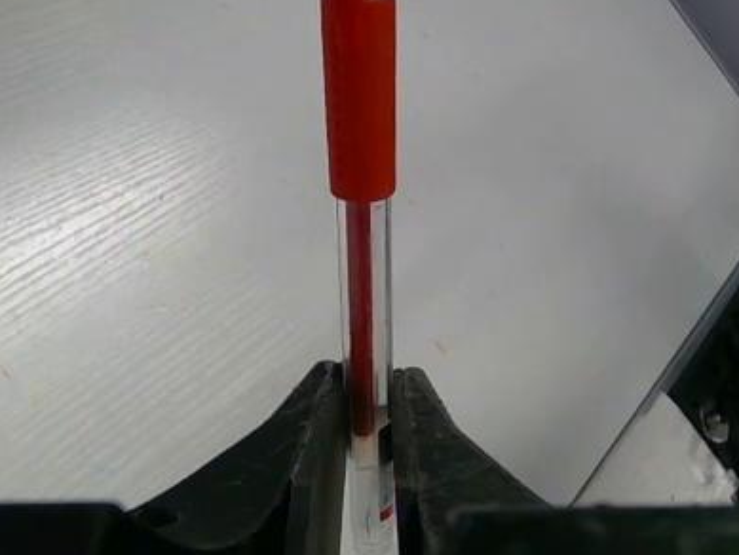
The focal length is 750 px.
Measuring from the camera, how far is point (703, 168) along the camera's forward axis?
0.61m

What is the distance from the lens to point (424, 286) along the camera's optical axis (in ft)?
1.41

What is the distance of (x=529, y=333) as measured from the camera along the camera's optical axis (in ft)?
1.49

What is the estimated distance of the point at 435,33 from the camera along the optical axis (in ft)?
1.67

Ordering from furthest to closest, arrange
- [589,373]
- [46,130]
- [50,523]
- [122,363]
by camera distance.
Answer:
[589,373] → [46,130] → [122,363] → [50,523]

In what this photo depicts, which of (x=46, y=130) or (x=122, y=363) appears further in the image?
(x=46, y=130)

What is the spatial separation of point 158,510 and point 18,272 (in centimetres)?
28.2

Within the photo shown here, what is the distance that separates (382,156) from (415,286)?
316 millimetres

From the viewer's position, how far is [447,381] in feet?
1.36

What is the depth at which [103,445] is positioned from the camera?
1.042 feet

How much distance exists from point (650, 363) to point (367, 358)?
1.379ft

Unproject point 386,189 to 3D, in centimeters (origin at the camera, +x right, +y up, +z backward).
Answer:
(0.3, 1.4, -11.5)

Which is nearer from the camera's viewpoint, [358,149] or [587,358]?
[358,149]

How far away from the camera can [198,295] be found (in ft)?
1.19

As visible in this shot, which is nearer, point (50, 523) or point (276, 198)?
point (50, 523)

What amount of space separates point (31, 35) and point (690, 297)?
46.1 centimetres

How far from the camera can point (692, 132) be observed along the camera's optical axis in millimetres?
623

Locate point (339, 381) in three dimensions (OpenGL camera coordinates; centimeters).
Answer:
(-0.5, -1.9, -13.3)

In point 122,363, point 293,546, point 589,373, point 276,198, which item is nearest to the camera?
point 293,546

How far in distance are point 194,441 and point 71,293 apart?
0.09m

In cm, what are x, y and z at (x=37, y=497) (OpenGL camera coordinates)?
(-13.3, -8.8, -29.9)

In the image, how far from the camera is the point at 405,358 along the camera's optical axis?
0.41 meters

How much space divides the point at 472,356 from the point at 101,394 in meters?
0.20
